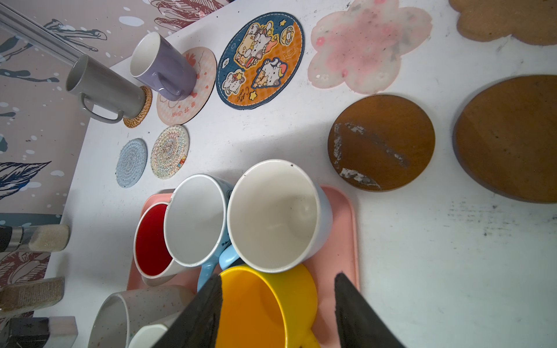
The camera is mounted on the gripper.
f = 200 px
1. How far off is pixel (483, 288) from whoever took this picture?
A) 17 cm B) 36 cm C) 25 cm D) 51 cm
A
2. Which sits further from the lens, pixel (335, 42) or pixel (117, 54)?
A) pixel (117, 54) B) pixel (335, 42)
A
3. What's the distance from my viewpoint to pixel (279, 264)?
A) 8 cm B) 15 cm
B
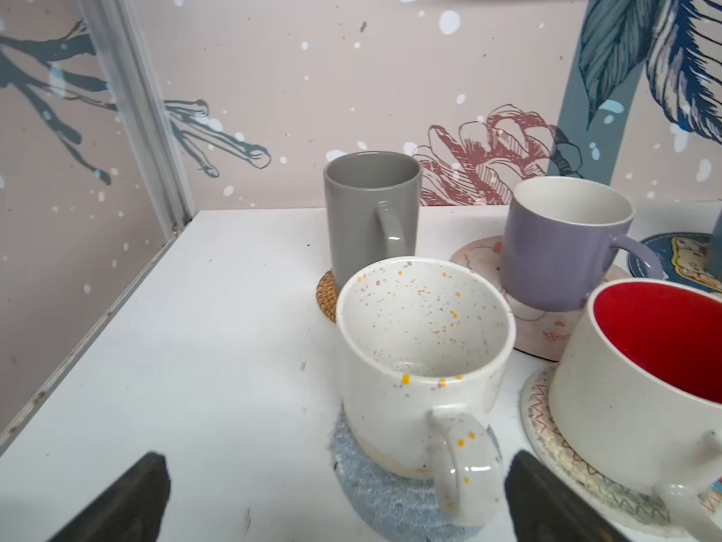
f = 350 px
4. How far off is pixel (149, 339) from whoever took this picture?
A) 60 cm B) 43 cm C) 30 cm
C
5. Which sits further from the lens, pixel (360, 514) or pixel (510, 162)?
A) pixel (360, 514) B) pixel (510, 162)
B
6. What's the distance from my viewpoint to pixel (417, 433)?
A) 17 cm B) 8 cm
A
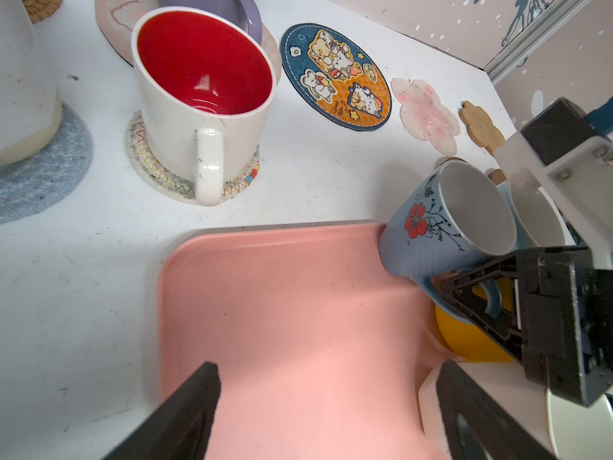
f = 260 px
7. How far off is pixel (430, 352) from whoever took this picture?
A) 26 cm B) 50 cm
A
8. Which sits further from the lens, pixel (454, 434) or pixel (470, 343)?
A) pixel (470, 343) B) pixel (454, 434)
A
9. What's the distance from my viewpoint to pixel (182, 308)?
A) 19 cm B) 29 cm
A
